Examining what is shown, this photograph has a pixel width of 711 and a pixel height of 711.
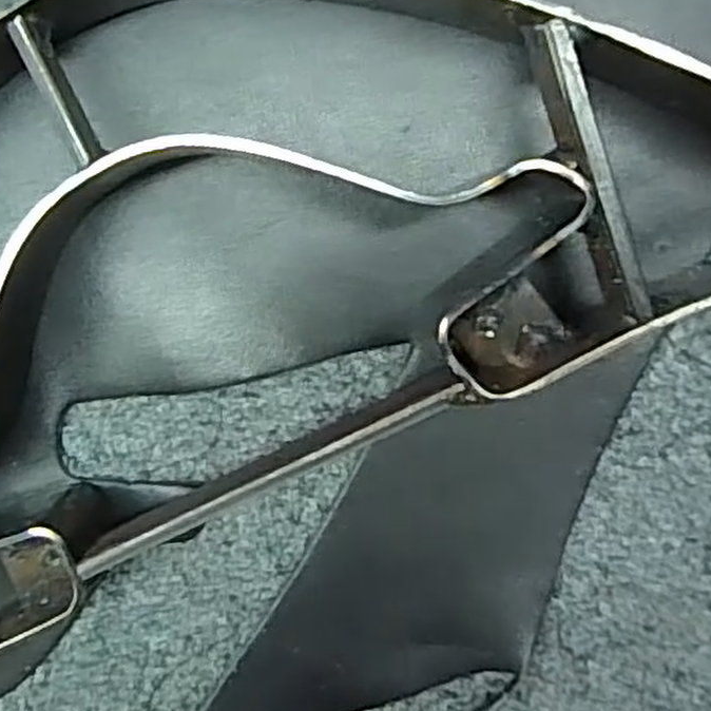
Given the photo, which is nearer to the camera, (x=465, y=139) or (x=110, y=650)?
(x=465, y=139)

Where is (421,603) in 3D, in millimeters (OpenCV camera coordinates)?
(14, 60, 206)

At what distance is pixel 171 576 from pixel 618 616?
11.0 centimetres

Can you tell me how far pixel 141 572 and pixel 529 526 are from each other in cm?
9.7

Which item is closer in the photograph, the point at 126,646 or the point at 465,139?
the point at 465,139

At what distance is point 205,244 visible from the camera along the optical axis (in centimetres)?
19.0

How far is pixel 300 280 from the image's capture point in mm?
193

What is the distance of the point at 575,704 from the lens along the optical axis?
0.215 m

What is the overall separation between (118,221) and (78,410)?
0.164 ft

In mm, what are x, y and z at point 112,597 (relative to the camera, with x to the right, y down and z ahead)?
(-65, 63, 207)

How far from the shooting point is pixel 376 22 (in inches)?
7.25

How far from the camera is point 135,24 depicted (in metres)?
0.181

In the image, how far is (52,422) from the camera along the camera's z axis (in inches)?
7.81

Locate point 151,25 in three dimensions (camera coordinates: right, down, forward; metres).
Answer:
(-0.050, -0.079, 0.182)

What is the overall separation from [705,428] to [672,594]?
0.134 ft

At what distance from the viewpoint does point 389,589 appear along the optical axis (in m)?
0.204

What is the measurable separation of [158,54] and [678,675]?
0.639 ft

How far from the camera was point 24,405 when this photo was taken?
0.643ft

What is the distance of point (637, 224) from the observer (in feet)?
0.639

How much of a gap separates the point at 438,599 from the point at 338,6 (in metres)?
0.143
